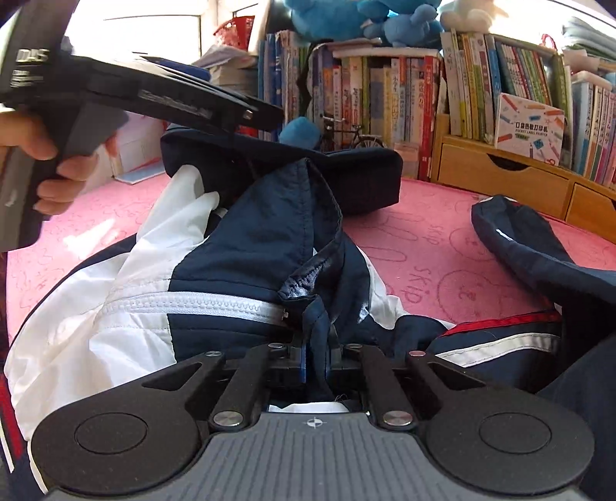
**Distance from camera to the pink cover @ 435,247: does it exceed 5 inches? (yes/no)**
yes

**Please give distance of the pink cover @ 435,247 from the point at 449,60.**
about 15.0 inches

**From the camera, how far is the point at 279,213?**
about 6.6 inches

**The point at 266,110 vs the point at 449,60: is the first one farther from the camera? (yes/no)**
no

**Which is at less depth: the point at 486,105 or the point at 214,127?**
the point at 214,127

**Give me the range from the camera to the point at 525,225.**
about 10.7 inches

